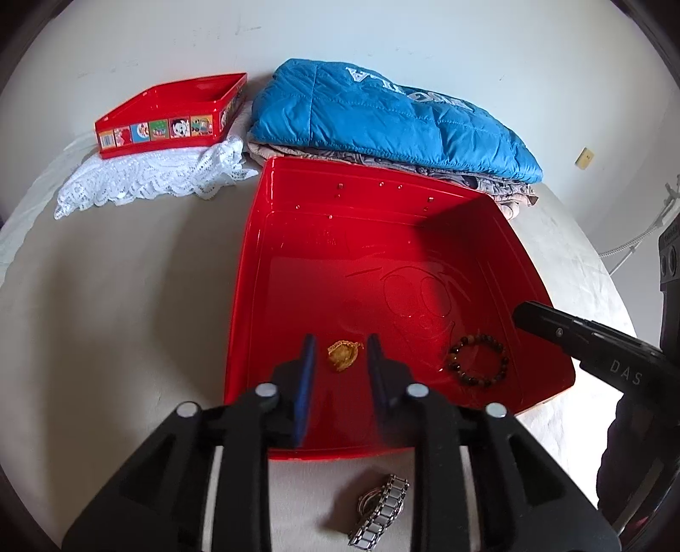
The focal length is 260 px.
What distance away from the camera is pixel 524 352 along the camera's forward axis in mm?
201

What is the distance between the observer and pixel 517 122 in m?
0.509

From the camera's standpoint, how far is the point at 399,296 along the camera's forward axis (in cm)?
23.3

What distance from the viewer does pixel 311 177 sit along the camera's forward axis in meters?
0.233

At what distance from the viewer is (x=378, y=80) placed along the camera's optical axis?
31.7 centimetres

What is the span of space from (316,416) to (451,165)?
0.332 metres

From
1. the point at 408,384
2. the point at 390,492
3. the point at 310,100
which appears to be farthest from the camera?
the point at 310,100

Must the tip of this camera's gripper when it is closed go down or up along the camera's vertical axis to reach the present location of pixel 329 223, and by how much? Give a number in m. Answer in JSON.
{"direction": "up", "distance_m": 0.094}

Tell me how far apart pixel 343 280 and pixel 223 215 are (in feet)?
0.468

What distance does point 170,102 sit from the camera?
0.379 m

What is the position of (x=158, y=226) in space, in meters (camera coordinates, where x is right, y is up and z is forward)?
(-0.194, 0.056, 0.223)

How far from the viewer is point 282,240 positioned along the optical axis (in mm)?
245

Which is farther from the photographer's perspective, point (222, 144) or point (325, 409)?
point (222, 144)

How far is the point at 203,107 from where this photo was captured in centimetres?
25.1

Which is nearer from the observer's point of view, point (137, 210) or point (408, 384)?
point (408, 384)

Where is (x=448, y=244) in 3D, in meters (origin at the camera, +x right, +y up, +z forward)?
(0.127, 0.041, 0.291)

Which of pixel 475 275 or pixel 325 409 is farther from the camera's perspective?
pixel 475 275

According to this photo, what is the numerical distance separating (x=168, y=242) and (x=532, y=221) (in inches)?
22.97

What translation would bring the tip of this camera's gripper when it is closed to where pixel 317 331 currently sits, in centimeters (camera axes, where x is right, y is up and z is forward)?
(-1.8, -0.5, 6.7)

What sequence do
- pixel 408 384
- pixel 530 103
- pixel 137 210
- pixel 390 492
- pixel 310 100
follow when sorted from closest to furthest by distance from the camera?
1. pixel 408 384
2. pixel 390 492
3. pixel 137 210
4. pixel 310 100
5. pixel 530 103

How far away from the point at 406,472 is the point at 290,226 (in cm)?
24.2

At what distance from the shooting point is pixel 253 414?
0.066 metres

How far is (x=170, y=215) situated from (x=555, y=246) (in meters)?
0.621

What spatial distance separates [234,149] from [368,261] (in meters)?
0.214

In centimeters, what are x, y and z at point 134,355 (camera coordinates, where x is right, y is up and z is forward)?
(-15.9, -5.8, 14.8)

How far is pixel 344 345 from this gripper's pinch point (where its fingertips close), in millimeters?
57

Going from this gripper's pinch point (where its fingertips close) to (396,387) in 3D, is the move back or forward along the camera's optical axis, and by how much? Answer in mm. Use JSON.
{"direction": "back", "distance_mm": 50}
